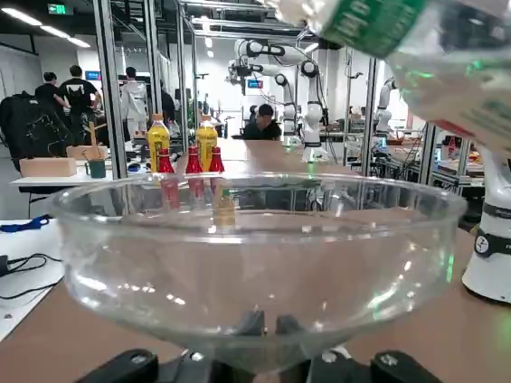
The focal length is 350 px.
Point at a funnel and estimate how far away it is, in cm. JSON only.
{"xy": [177, 258], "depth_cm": 8.1}
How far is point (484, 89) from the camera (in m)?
0.160
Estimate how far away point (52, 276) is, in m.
0.825
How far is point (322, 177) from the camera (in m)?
0.208
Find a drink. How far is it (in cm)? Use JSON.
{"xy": [157, 136], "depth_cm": 101.4}
